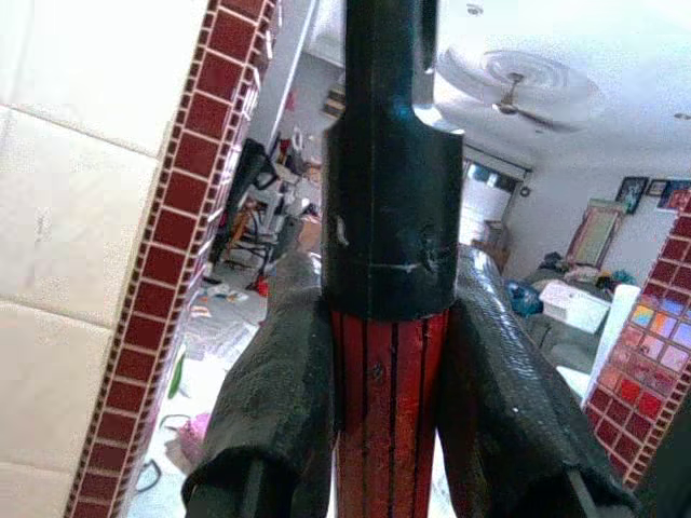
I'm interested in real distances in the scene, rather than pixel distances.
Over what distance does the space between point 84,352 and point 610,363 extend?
96.2 centimetres

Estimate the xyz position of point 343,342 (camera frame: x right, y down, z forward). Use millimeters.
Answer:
(-1, 14, 72)

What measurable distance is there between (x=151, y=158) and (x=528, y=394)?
0.522 metres

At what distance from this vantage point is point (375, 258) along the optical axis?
65 millimetres

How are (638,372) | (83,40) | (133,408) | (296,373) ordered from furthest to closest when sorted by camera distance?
(638,372) > (133,408) > (83,40) > (296,373)

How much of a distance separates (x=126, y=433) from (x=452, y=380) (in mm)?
662

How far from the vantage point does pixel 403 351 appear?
7.0cm

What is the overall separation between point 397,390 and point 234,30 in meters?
0.494

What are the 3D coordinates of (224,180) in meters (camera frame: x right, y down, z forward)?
(-0.154, -0.095, 0.546)

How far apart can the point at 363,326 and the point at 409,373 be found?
0.037ft

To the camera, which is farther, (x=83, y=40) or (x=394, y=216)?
(x=83, y=40)

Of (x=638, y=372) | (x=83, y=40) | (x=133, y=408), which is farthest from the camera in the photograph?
(x=638, y=372)

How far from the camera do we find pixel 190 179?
0.509 m

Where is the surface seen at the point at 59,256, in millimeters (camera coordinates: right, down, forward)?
(-344, -1, 523)

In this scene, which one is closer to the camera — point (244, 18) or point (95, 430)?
point (244, 18)

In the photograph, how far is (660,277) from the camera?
855 millimetres

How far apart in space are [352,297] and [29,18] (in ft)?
1.856

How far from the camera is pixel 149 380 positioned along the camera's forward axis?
0.577 m

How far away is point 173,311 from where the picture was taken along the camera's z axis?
0.551m

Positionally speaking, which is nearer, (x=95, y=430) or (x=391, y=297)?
(x=391, y=297)

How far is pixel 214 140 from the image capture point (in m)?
0.501

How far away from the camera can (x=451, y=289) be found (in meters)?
0.069

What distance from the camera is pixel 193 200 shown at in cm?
51.7
